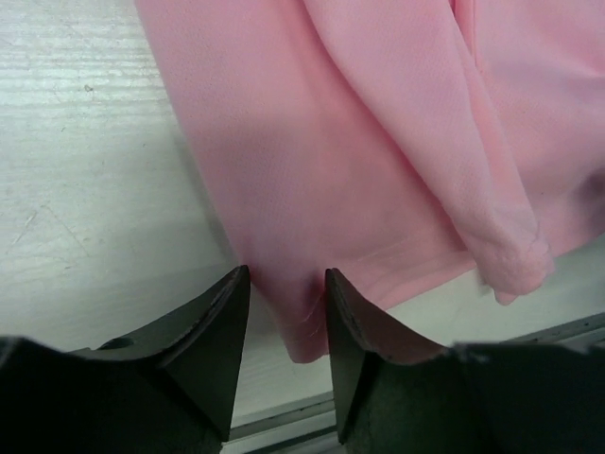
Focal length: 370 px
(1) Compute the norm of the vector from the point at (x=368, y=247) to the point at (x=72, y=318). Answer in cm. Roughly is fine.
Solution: Just about 12 cm.
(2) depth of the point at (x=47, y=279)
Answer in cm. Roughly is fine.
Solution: About 13 cm from the camera.
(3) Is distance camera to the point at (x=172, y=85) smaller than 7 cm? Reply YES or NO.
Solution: NO
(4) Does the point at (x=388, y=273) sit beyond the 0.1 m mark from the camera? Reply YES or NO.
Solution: YES
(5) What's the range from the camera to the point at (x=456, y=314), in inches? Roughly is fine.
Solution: 8 in.
